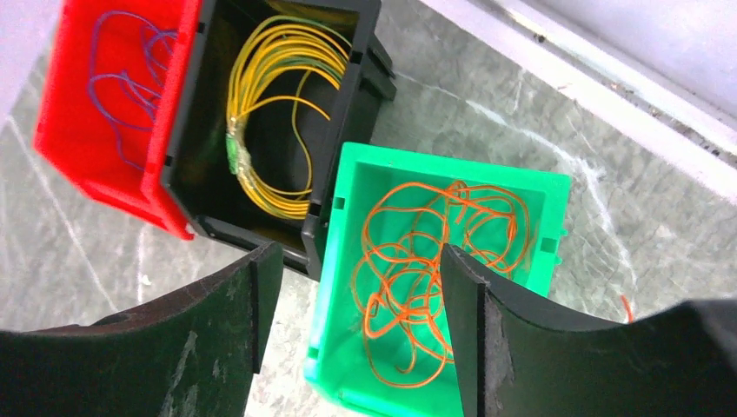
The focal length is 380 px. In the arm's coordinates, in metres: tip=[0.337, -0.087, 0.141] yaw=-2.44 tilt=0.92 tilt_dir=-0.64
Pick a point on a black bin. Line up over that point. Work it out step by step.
Black bin: pixel (198, 180)
Going straight down, the gripper lands at: (418, 235)
Offset right in the picture ≈ -0.152 m
Offset up in the picture ≈ 0.040 m
Picture right, in the arm's axes = (cos(yaw), sin(yaw)) = (cos(-2.44), sin(-2.44)) = (-0.764, -0.645)
Picture up, in the arm's axes = (-sin(yaw), cos(yaw)) = (0.645, -0.764)
Move = offset right × picture right + offset up × picture up = -0.152 × (-0.764, -0.645) + 0.040 × (0.645, -0.764) = (0.142, 0.067) m
Goal = tip + move = (0.337, -0.087) + (0.142, 0.067) = (0.479, -0.020) m
Distance to move = √(0.142² + 0.067²) = 0.157 m
Already lined up (within 0.02 m)? 0.157 ≥ 0.02, so no
